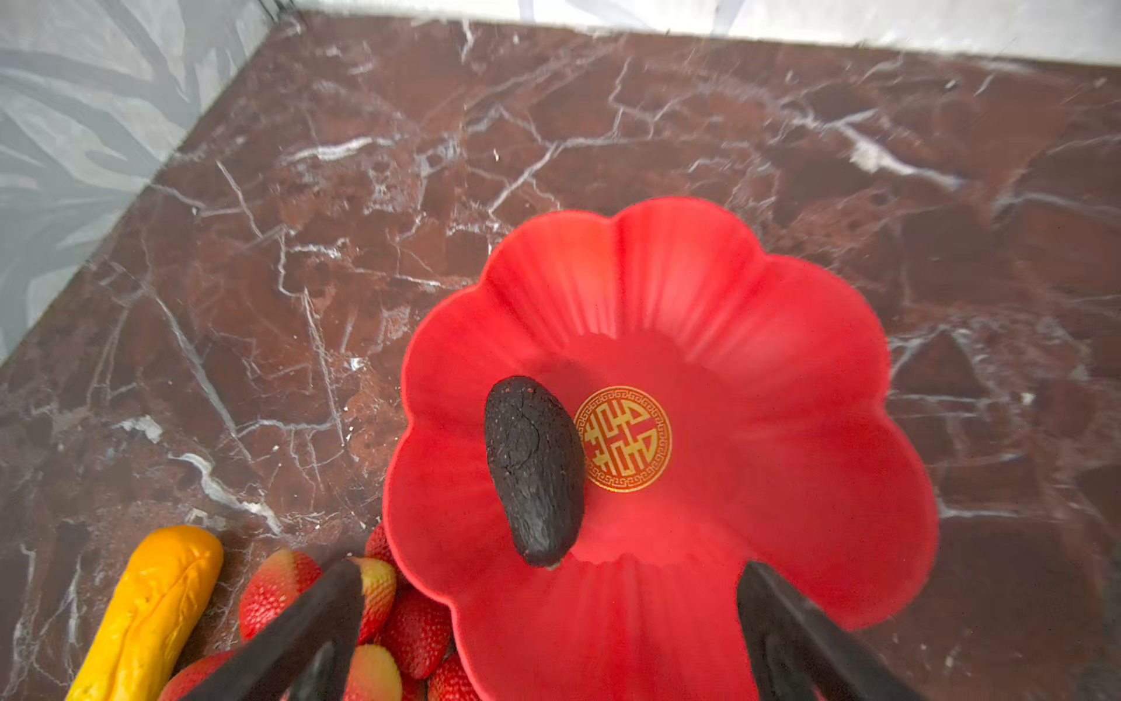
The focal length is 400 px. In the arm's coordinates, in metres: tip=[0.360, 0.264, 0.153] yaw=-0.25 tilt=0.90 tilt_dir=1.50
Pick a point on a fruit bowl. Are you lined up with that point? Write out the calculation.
Fruit bowl: at (727, 304)
Spot straight below the gripper: (598, 554)
Error right in the image ≈ 0.086 m
Error up in the image ≈ 0.124 m
Image right, in the arm's axes = (cos(yaw), sin(yaw)) = (cos(-0.25), sin(-0.25)) = (0.969, -0.247)
Image up, in the arm's axes = (-sin(yaw), cos(yaw)) = (0.247, 0.969)
Move = error right × image right + error up × image up = 0.086 × (0.969, -0.247) + 0.124 × (0.247, 0.969) = (0.114, 0.099) m
Goal = tip + move = (0.360, 0.264) + (0.114, 0.099) = (0.474, 0.363) m
Length of the move = √(0.114² + 0.099²) = 0.151 m
Lined up (within 0.02 m)? 0.151 ≥ 0.02, so no
